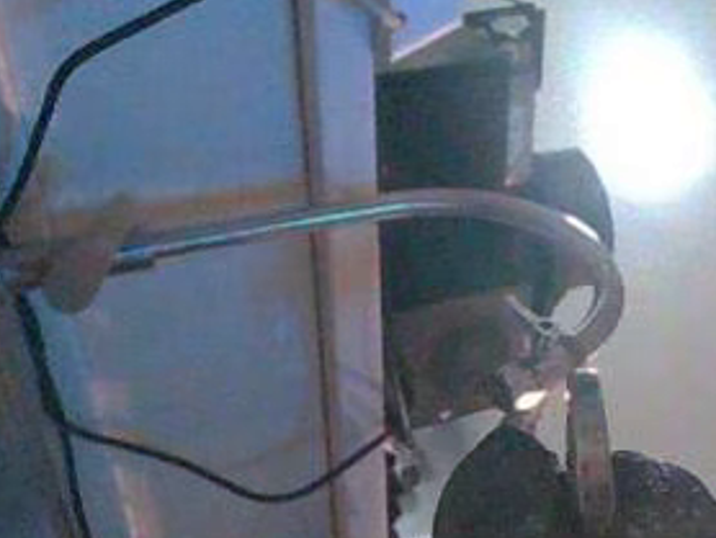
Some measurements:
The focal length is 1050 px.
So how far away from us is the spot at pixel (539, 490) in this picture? I'd say 8 centimeters.
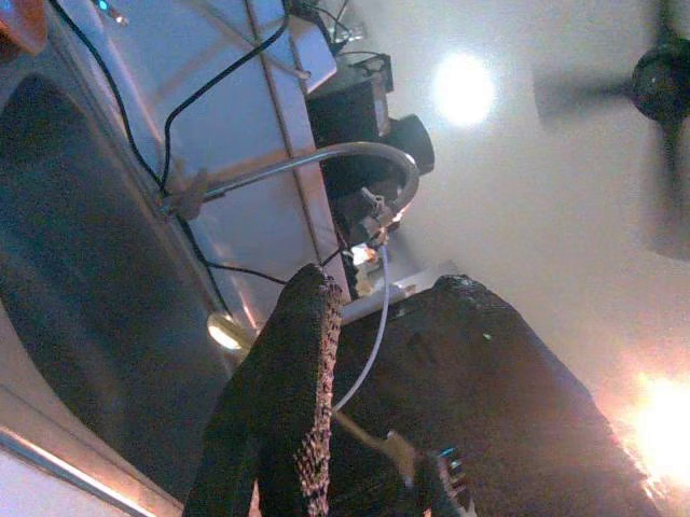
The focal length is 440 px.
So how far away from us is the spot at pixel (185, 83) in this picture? I'd say 54 centimeters.
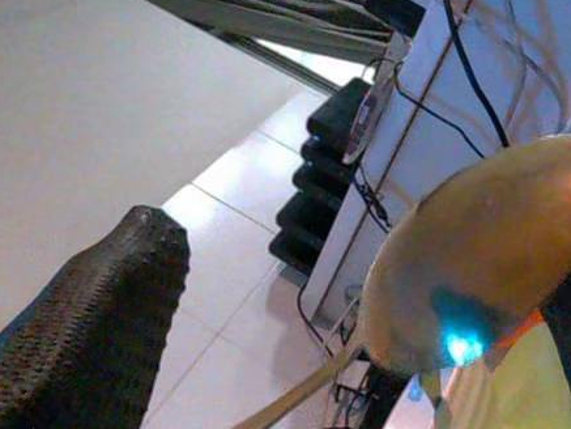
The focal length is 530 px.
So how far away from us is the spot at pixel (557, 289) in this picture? I'd say 8 centimeters.
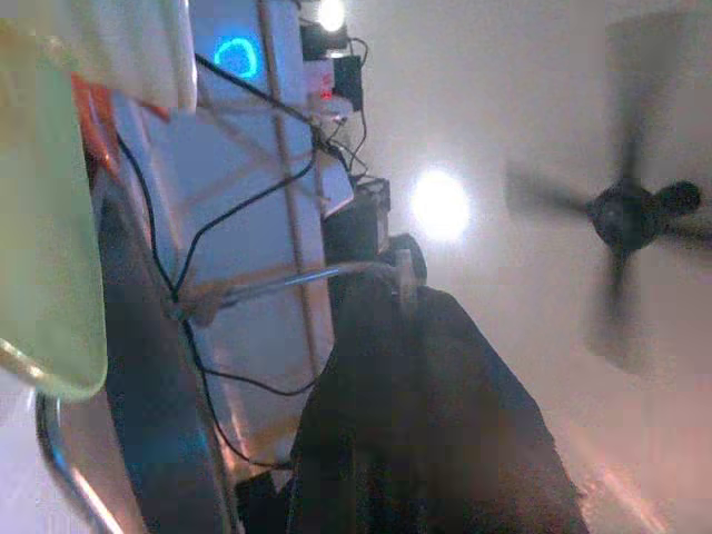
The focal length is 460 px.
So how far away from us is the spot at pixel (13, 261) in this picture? I'd say 12 centimeters.
